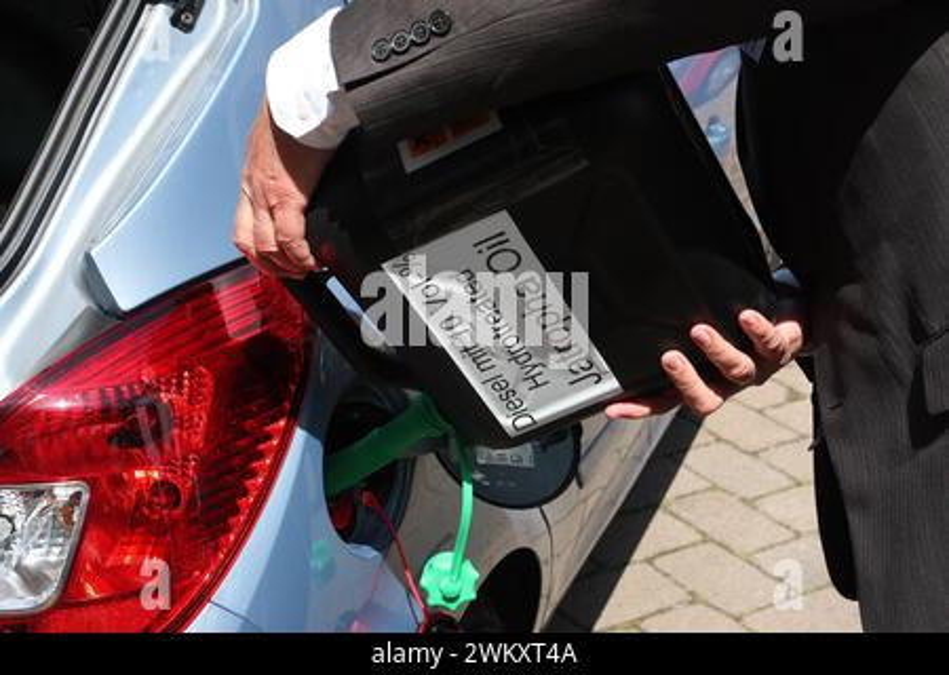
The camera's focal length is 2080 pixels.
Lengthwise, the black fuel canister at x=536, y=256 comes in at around 1 ft.
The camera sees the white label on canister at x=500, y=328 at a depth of 5 ft.
